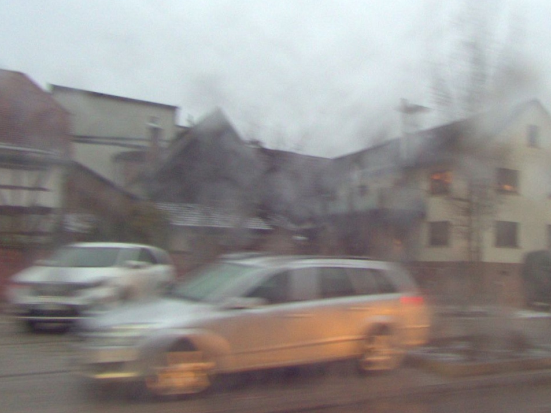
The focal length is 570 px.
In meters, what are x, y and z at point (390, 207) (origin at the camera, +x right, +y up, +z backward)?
(6.22, -0.04, -30.30)

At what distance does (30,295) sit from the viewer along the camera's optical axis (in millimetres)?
10103

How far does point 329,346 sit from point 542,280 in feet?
16.2

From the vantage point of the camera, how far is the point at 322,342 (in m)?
6.76

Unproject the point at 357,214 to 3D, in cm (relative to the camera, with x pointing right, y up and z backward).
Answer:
(496, -45, -3369)

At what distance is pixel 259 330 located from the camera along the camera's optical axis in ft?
20.9

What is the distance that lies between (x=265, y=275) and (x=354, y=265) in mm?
1227

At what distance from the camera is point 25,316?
10036mm

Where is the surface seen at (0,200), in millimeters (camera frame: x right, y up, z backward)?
(-11992, 200, -26046)

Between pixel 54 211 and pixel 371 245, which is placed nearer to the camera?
pixel 54 211

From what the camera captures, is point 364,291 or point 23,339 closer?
point 364,291

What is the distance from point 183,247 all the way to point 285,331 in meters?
20.8

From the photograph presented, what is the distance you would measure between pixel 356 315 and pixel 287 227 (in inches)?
836

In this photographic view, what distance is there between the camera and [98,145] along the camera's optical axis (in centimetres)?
3677

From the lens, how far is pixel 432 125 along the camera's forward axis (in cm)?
897

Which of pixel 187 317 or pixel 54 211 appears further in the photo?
pixel 54 211

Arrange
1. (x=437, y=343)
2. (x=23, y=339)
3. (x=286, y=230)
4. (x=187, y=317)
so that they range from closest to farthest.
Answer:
(x=187, y=317) → (x=437, y=343) → (x=23, y=339) → (x=286, y=230)

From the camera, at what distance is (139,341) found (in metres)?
5.82

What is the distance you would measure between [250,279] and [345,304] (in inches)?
52.7

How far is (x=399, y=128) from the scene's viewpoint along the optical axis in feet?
29.8

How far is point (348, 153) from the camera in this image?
150 ft

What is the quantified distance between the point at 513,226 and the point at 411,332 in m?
24.5

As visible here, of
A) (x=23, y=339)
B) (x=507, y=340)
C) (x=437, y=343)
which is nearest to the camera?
(x=507, y=340)
